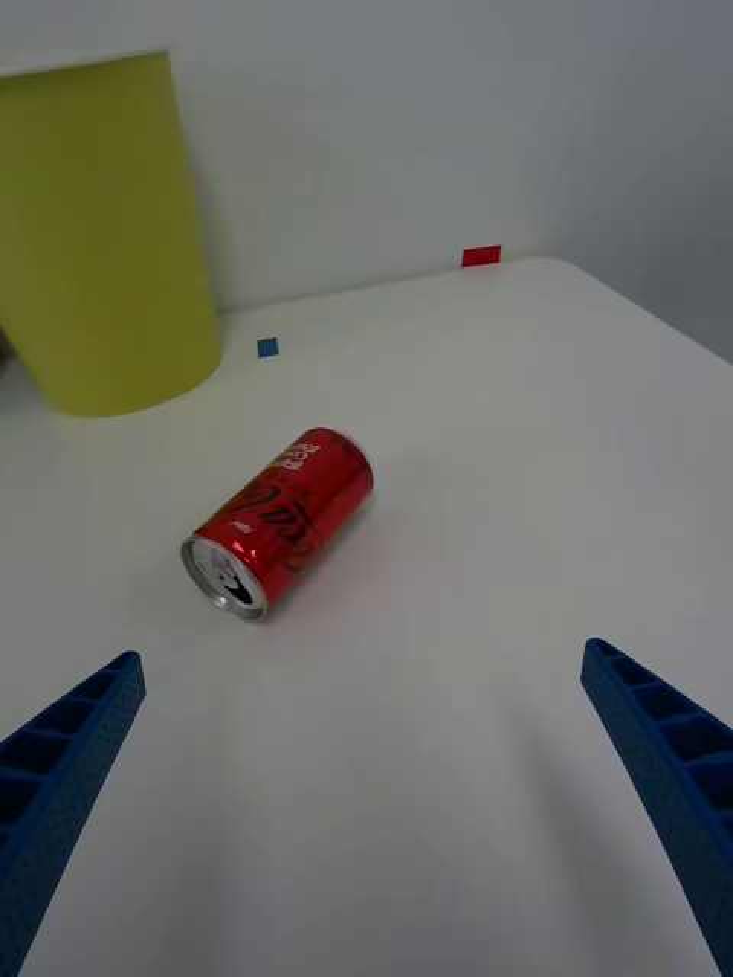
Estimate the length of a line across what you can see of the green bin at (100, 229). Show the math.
Actual span ≈ 23.1 cm
Edges: (69, 67), (123, 414)
Span in pixels = √((123 − 69)² + (414 − 67)²) = 351 px
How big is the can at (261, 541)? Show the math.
Actual span ≈ 11.2 cm
Edges: (207, 596), (357, 446)
Span in pixels = √((357 − 207)² + (596 − 446)²) = 212 px
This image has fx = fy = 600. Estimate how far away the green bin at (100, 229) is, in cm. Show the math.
Distance from the camera = focal length × actual span / span in pixels = 600 × 23.1 / 351 = 39.5 cm
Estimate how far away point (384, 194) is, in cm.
59.3
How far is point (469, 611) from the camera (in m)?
0.289
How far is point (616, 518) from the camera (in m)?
0.327
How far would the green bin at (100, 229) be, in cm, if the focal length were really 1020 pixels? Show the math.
Distance from the camera = focal length × actual span / span in pixels = 1020 × 23.1 / 351 = 67.1 cm
